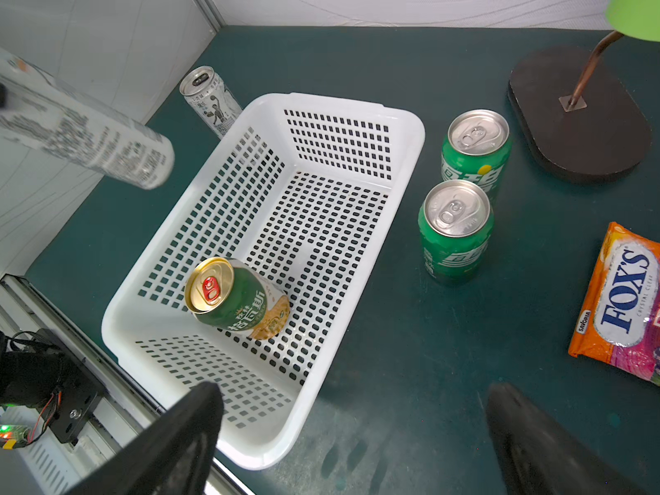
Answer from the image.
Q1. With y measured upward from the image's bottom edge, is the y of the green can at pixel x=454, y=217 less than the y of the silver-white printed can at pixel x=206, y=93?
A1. yes

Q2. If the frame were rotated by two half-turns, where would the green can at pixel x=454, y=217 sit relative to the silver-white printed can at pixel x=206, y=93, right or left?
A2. right

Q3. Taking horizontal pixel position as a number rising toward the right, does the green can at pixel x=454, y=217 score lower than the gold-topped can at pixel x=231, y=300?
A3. no

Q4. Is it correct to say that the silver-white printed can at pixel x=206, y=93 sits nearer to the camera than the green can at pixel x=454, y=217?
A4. no

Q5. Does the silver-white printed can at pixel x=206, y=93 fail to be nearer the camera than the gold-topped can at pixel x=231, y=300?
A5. yes

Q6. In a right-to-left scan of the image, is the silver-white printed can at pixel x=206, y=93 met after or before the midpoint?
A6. after

